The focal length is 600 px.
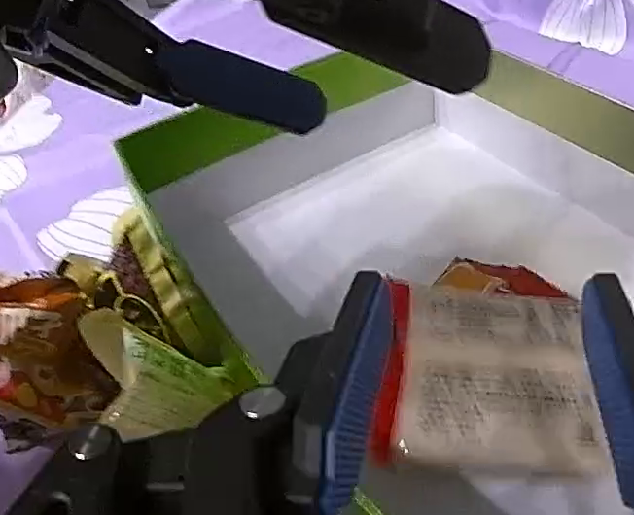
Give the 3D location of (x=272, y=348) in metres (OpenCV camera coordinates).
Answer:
(-0.020, 0.040, 0.261)

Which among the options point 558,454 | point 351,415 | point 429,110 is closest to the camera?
point 351,415

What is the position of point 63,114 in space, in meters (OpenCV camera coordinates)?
(-0.223, -0.108, 0.471)

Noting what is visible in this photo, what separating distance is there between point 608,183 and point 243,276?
18.5 centimetres

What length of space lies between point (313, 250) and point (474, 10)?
339 mm

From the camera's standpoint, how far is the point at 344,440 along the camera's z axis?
0.083m

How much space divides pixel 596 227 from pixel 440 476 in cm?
15.3

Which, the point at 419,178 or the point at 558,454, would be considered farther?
the point at 419,178

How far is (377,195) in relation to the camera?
0.326m

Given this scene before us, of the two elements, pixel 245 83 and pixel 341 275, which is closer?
pixel 245 83

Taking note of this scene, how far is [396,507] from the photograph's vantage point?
0.650 ft

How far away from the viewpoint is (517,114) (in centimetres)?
29.5

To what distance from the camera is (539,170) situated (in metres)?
0.301

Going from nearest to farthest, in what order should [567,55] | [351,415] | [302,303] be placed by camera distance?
1. [351,415]
2. [302,303]
3. [567,55]

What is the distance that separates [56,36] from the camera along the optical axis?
14.7cm

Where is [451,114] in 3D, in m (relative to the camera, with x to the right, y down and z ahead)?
(0.081, -0.087, 0.346)

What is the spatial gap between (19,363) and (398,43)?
0.627ft

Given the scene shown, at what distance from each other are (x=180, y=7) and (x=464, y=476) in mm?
545

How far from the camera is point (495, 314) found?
0.210 meters

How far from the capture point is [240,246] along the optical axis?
0.311 meters

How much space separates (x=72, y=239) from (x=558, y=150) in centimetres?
29.1

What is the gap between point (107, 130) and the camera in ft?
1.436
